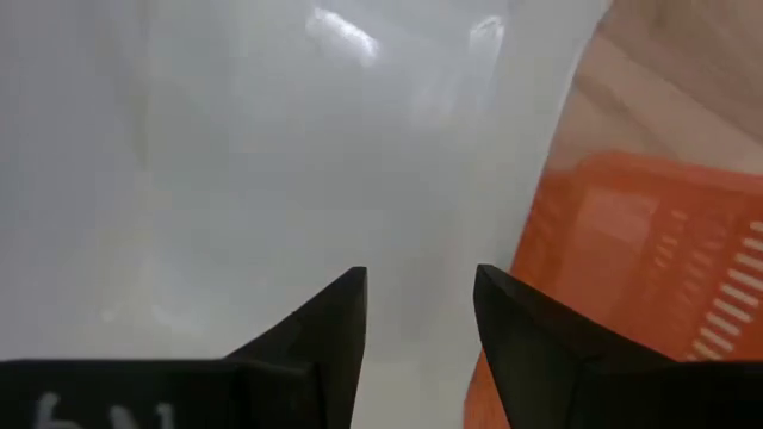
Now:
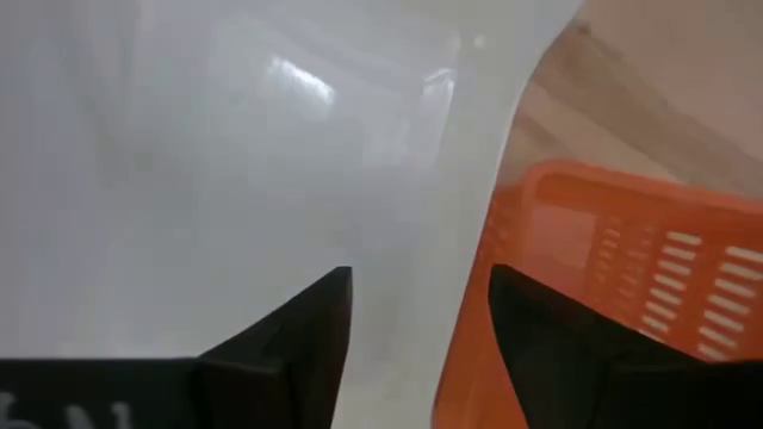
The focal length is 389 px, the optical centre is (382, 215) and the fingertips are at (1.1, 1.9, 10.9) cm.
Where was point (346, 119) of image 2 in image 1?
[388, 74]
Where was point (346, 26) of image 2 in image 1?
out of view
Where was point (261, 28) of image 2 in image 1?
out of view
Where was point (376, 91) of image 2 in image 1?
[421, 42]
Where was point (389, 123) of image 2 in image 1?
[433, 79]
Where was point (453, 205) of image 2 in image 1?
[497, 178]
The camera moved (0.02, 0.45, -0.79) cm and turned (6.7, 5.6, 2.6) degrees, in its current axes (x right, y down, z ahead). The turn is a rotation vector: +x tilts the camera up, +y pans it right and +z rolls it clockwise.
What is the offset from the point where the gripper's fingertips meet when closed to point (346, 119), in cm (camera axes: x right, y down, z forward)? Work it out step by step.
In image 1: (388, 74)
Lens distortion: small
With the camera's turn undone = (388, 74) rotated by (-6.7, -5.6, -2.6) degrees = (345, 124)
Disparity in y = 124 - 119 = 5 px, too small to triangulate
Estimated depth ≈ 16.6 cm
Right of the camera = (x - centre x) × depth / focal length = (346 - 382) × 16.6 / 389 = -1.5 cm
Down from the camera = (y - centre y) × depth / focal length = (119 - 215) × 16.6 / 389 = -4.1 cm
Offset = (right, down, depth) - fingertips = (-1.5, -4.1, 16.6) - (1.1, 1.9, 10.9) = (-2.6, -6.0, 5.7) cm
Would closing now pinch that exact spot? no
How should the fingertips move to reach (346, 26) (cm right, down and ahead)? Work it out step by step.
In image 1: out of view, so can't triangulate
Estimated depth ≈ 15.9 cm
Right of the camera = (x - centre x) × depth / focal length = (346 - 382) × 15.9 / 389 = -1.5 cm
Down from the camera = (y - centre y) × depth / focal length = (26 - 215) × 15.9 / 389 = -7.7 cm
Offset = (right, down, depth) - fingertips = (-1.5, -7.7, 15.9) - (1.1, 1.9, 10.9) = (-2.6, -9.6, 5.0) cm
Would closing now pinch that exact spot? no
